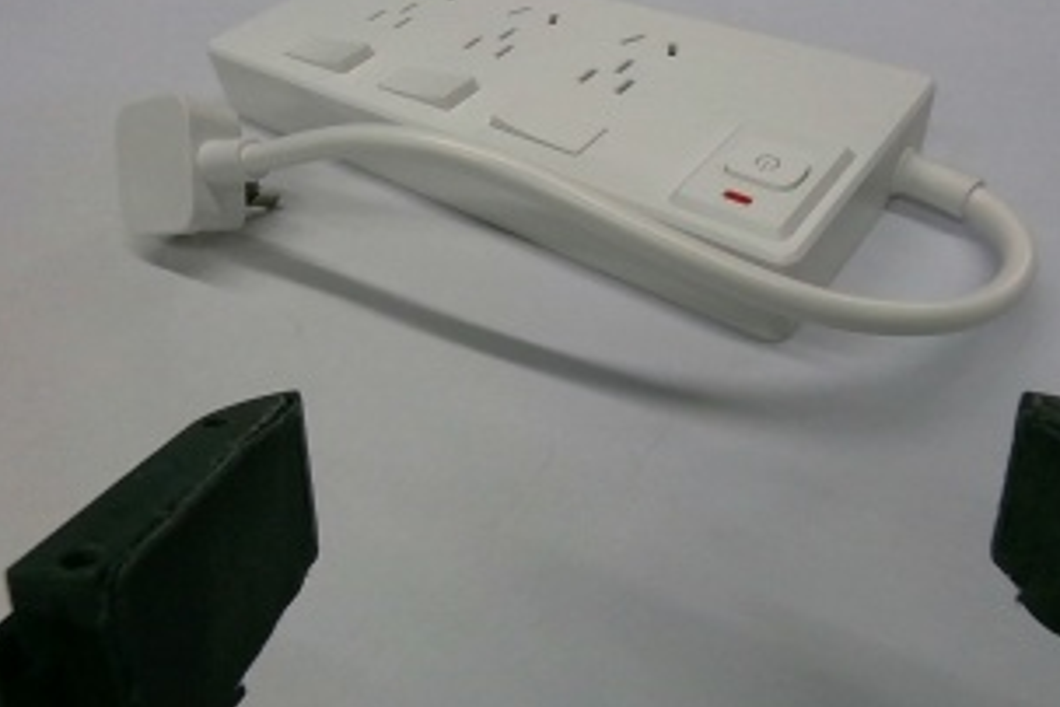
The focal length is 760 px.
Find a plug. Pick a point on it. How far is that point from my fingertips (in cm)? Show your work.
Where the fingertips would meet: at (643, 414), depth ~ 11.2 cm
Plug: at (183, 194), depth ~ 19.5 cm
Ahead = object depth - fingertip depth = 19.5 - 11.2 = 8.3 cm
Right of the fingertips ~ -11.2 cm
Down from the fingertips ~ -5.2 cm
Distance = sqrt(ahead**2 + right**2 + down**2) = sqrt(8.3**2 + (-11.2)**2 + (-5.2)**2) = 14.9 cm
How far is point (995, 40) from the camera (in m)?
0.25
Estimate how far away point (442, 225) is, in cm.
21.3
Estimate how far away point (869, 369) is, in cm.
16.6
